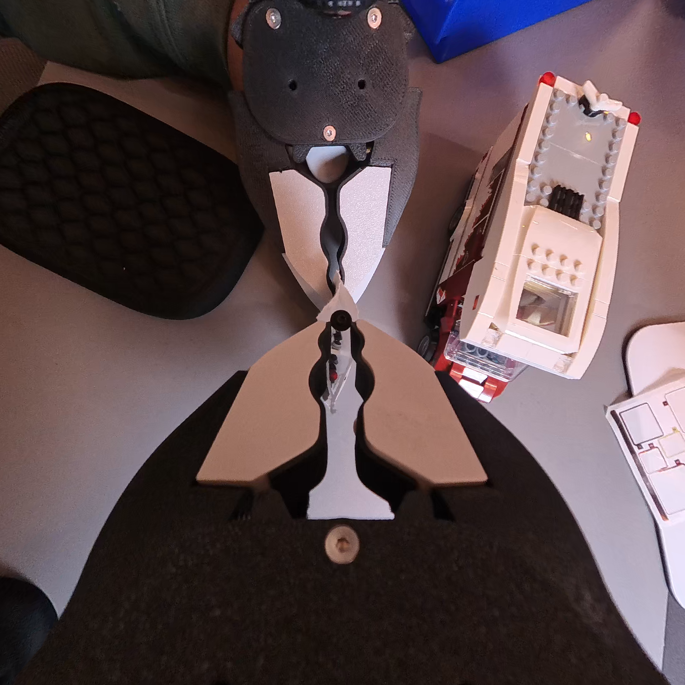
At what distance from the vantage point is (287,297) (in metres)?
0.216

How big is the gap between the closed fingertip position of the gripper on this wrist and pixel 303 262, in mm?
51

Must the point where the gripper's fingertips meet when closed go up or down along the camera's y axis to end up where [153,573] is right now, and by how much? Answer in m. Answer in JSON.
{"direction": "down", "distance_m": 0.046}

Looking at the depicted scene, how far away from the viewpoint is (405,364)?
0.098 metres

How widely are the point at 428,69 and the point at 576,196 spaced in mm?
188

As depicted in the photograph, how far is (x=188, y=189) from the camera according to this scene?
198mm

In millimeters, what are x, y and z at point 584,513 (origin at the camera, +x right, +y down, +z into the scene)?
(188, 132, 222)

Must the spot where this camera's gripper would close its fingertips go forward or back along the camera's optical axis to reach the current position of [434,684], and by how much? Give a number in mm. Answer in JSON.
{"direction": "back", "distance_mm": 108}

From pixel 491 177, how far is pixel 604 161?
0.187 ft

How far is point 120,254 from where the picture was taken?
18.9cm

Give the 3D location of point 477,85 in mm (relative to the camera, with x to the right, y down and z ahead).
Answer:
(117, -223, 250)

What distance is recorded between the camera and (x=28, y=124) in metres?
0.191

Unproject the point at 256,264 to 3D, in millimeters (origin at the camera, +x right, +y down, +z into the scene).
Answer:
(-65, -58, 217)

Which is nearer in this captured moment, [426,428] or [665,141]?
[426,428]

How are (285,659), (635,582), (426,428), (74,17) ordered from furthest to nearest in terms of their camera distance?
1. (635,582)
2. (74,17)
3. (426,428)
4. (285,659)

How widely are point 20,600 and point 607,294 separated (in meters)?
0.377

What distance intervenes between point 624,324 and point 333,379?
26.4 centimetres

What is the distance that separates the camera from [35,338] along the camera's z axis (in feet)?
0.642

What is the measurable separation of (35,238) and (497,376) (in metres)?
0.308

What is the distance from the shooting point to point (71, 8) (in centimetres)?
18.7

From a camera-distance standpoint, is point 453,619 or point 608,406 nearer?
point 453,619

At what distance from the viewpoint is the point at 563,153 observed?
159 millimetres

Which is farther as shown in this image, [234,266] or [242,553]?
[234,266]

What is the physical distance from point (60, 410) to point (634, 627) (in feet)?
1.459

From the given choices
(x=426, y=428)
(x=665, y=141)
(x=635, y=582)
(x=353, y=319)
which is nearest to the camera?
(x=426, y=428)

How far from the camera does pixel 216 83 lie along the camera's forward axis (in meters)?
0.223

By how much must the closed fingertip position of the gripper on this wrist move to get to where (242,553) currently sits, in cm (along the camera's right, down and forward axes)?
(-1.6, 4.4, -9.6)
